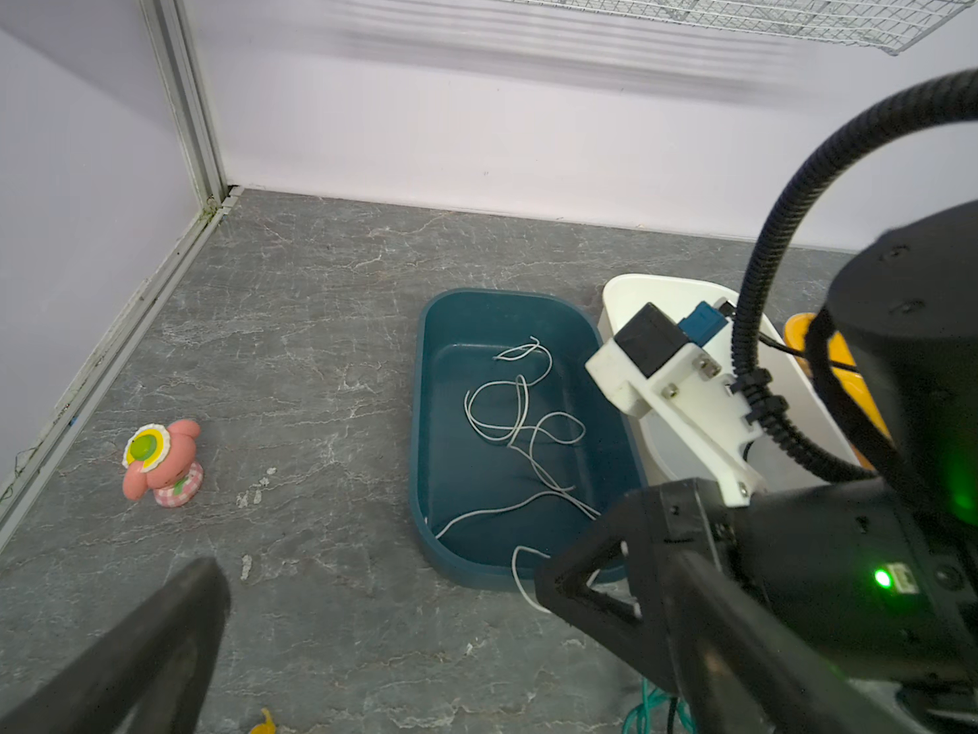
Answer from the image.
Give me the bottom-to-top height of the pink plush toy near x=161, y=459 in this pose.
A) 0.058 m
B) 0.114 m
A) 0.058 m
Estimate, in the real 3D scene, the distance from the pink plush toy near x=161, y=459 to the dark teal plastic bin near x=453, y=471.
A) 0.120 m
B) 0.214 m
B) 0.214 m
